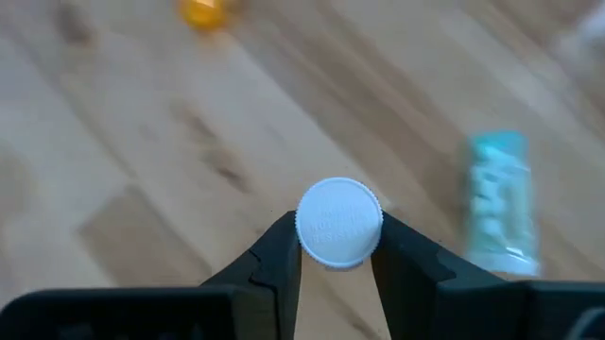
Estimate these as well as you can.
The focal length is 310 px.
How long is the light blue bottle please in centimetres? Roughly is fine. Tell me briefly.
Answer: About 7 cm.
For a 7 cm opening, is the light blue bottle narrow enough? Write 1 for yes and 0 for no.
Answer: 1
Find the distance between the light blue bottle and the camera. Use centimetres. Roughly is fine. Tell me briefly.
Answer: 15 cm or so.
